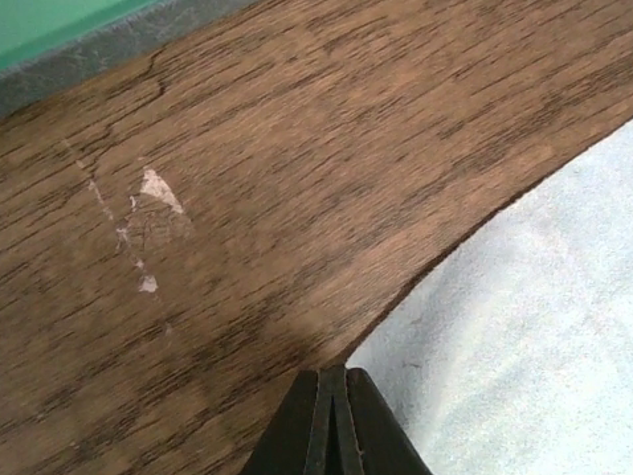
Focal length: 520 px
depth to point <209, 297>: 0.102 m
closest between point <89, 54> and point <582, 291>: point <89, 54>
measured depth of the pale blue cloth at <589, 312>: 0.113 m
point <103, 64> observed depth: 0.092 m
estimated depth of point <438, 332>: 0.108 m
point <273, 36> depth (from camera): 0.103 m
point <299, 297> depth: 0.104 m
